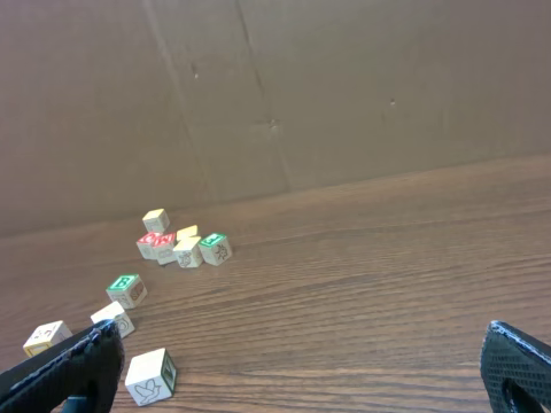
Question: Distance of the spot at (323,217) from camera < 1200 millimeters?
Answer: yes

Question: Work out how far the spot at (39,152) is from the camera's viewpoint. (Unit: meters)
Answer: 0.741 meters

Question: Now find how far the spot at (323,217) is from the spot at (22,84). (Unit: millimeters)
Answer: 580 millimeters

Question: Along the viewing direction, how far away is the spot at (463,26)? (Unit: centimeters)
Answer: 47.5 centimeters

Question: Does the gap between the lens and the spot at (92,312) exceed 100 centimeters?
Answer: no

